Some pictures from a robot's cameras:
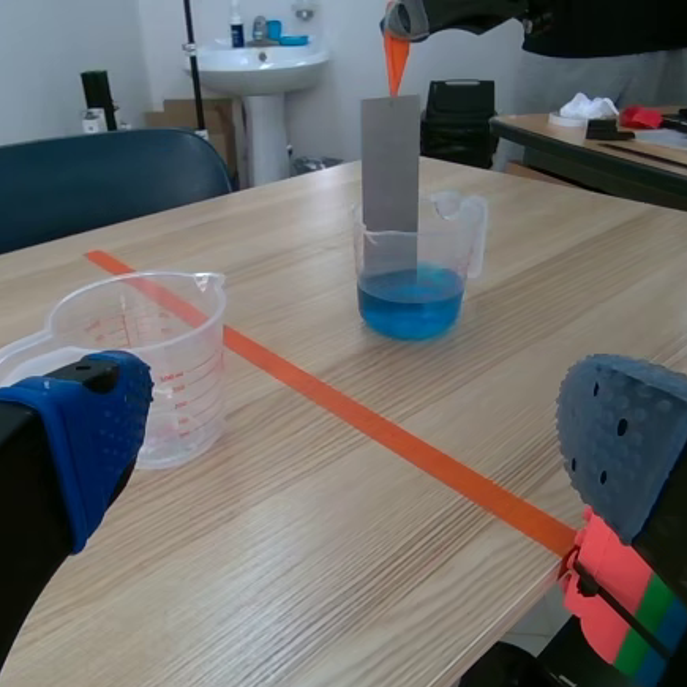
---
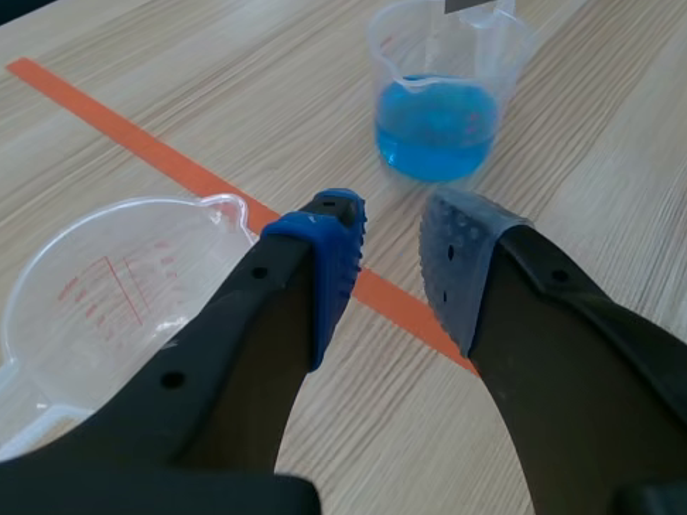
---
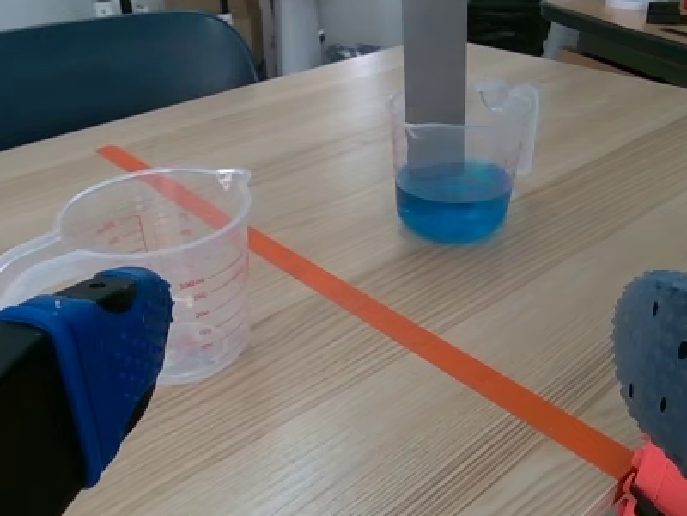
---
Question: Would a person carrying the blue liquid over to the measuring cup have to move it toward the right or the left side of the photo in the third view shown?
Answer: left

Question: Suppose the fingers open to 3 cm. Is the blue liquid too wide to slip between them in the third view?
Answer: yes

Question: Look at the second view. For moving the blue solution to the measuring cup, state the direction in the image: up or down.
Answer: down

